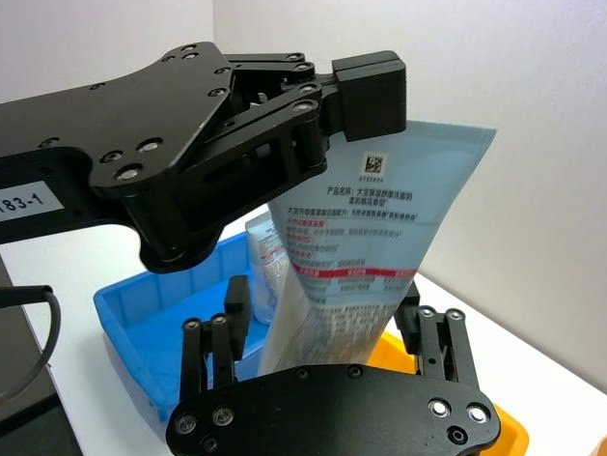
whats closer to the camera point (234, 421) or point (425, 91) Point (234, 421).
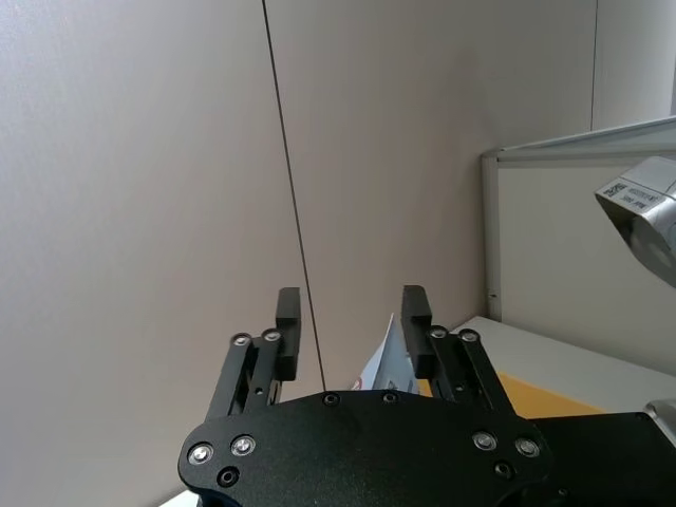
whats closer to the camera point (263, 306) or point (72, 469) Point (72, 469).
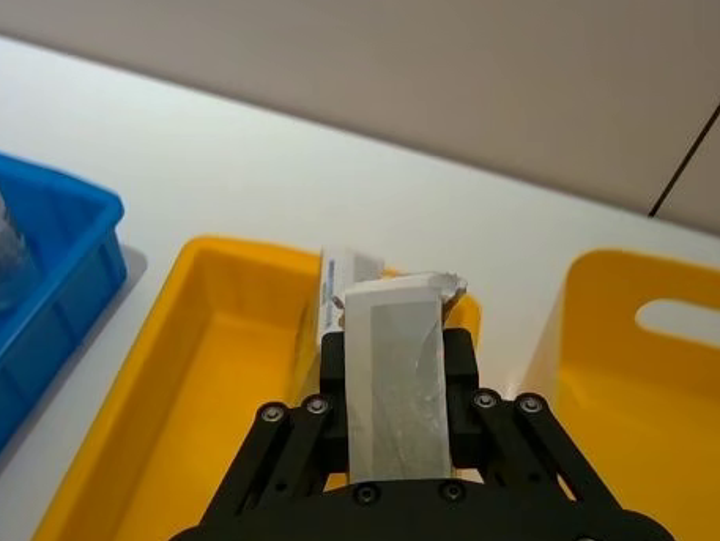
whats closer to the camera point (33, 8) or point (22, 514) Point (22, 514).
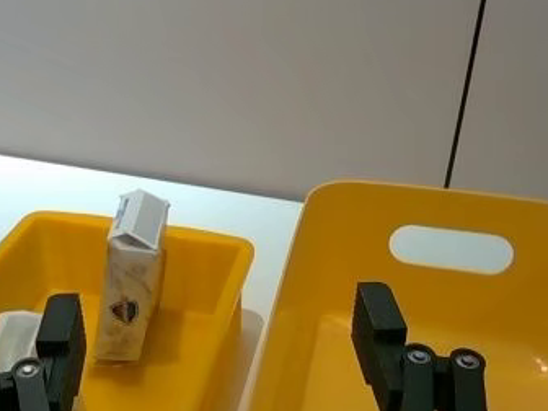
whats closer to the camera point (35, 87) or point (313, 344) Point (313, 344).
